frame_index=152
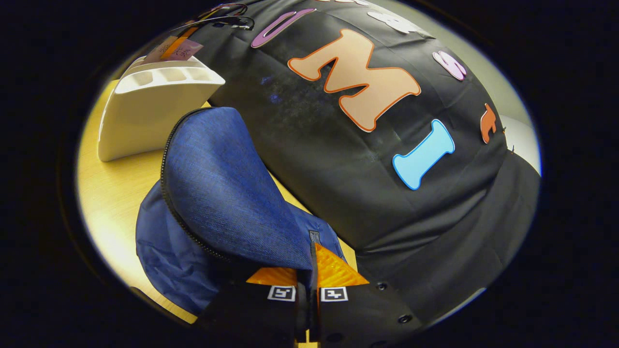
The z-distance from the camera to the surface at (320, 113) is 43 cm.
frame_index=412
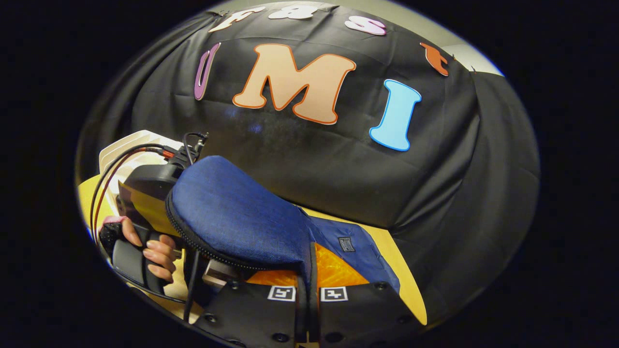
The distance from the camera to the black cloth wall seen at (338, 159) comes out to 50 cm.
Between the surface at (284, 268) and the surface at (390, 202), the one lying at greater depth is the surface at (390, 202).
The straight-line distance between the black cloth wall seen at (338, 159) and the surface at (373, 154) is 12 cm.
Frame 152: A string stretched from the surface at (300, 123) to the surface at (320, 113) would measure 7 cm.
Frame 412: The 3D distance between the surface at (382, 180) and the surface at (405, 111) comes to 30 cm.
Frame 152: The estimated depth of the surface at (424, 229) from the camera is 49 cm.
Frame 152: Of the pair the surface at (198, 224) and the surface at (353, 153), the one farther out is the surface at (353, 153).
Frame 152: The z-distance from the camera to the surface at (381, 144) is 44 cm.
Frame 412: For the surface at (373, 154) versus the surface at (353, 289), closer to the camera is the surface at (353, 289).
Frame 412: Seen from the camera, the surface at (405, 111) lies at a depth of 42 cm.
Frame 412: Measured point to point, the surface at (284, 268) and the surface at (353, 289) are 5 cm apart.
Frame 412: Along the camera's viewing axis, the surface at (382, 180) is 51 cm out.
